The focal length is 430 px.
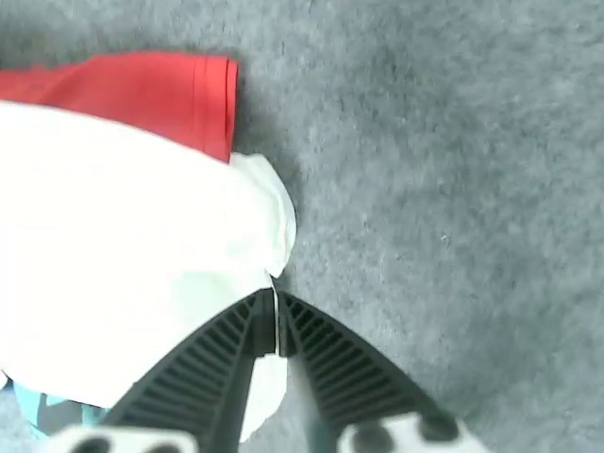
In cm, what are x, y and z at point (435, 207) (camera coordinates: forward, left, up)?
(24.7, -7.8, 1.2)

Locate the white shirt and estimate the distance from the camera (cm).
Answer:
(123, 237), 17.3 cm

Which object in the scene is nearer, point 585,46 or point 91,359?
point 91,359

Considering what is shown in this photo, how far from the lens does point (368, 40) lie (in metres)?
0.240

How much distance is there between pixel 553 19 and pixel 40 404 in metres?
0.330

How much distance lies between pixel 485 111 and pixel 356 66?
7.6cm

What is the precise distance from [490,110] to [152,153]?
0.593 ft

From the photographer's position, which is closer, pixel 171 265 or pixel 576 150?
pixel 171 265

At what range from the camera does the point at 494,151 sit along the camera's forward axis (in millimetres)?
240

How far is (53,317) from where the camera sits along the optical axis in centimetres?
18.1

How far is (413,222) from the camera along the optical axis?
249 mm

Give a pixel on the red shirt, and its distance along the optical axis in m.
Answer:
(142, 90), 0.216 m

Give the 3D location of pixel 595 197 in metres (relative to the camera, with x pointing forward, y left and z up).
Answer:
(0.238, -0.165, 0.017)

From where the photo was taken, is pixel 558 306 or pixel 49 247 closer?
pixel 49 247

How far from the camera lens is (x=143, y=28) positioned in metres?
0.250

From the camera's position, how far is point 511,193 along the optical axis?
24.2cm

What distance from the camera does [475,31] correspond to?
23.4 centimetres

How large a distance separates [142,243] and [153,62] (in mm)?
105

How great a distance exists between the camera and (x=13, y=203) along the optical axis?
0.164m
